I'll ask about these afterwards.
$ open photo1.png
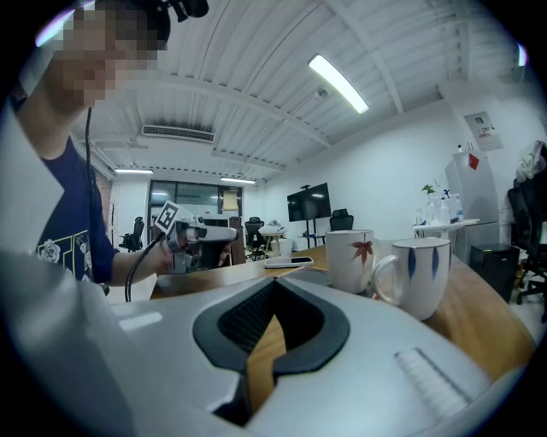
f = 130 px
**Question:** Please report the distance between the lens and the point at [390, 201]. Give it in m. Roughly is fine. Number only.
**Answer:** 1.8

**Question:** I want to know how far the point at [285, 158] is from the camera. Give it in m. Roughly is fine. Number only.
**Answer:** 3.8

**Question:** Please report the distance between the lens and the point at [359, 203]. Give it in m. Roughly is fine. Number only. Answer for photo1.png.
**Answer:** 2.3

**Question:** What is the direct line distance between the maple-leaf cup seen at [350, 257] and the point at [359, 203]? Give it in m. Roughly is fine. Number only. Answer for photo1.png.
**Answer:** 2.6

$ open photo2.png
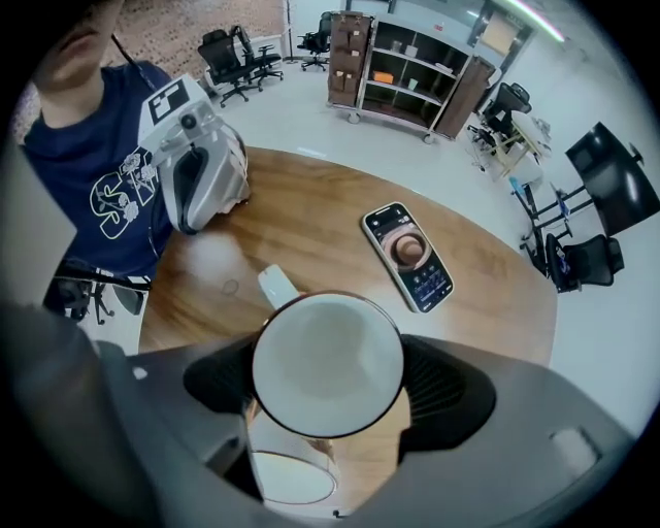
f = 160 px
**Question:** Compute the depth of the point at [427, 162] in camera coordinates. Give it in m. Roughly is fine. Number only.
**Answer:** 1.2

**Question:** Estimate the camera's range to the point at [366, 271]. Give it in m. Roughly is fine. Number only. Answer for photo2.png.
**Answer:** 0.2

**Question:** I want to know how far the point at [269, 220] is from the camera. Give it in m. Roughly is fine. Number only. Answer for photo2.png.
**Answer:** 0.2

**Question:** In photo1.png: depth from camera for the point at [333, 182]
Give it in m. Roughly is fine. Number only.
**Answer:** 2.8

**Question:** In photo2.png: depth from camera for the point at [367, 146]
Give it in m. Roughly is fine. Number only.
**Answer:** 1.2

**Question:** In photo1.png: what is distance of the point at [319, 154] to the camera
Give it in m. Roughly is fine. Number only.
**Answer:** 3.1

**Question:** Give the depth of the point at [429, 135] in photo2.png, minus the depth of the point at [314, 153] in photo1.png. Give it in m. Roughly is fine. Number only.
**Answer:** -2.0

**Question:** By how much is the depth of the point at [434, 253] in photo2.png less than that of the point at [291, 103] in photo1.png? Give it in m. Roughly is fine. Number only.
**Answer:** 1.7

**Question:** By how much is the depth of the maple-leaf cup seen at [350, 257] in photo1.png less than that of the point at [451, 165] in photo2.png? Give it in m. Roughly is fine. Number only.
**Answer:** 1.1

